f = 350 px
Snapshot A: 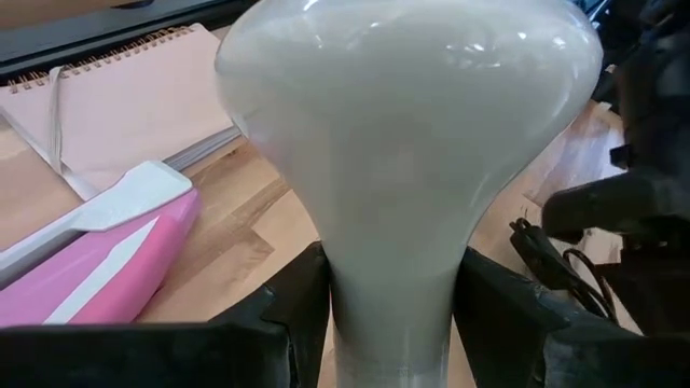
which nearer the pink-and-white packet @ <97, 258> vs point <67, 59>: The pink-and-white packet @ <97, 258>.
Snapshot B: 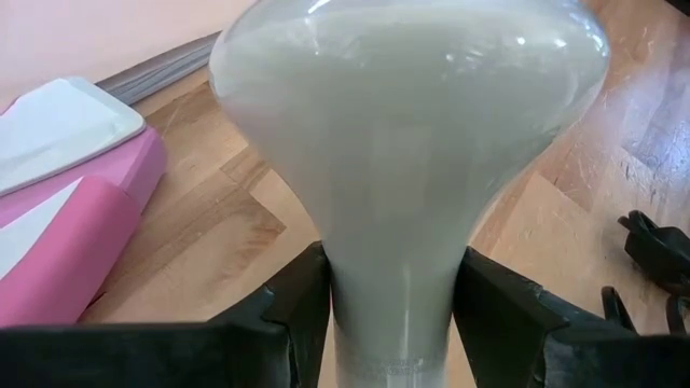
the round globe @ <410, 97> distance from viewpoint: 0.061 metres.
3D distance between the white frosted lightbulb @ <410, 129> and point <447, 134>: 0.007 metres.
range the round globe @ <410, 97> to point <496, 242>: 0.152 metres.
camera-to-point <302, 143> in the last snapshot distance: 0.069 metres.
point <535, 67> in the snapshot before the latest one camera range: 0.063 metres.
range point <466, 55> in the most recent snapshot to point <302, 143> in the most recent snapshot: 0.034 metres.
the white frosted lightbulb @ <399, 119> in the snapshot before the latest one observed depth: 0.066 metres.
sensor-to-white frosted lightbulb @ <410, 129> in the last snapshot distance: 0.063 metres.
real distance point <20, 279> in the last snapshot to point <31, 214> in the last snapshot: 0.020 metres.
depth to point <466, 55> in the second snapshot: 0.059 metres.
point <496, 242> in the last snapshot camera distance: 0.190 metres.
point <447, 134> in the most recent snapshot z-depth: 0.063 metres.
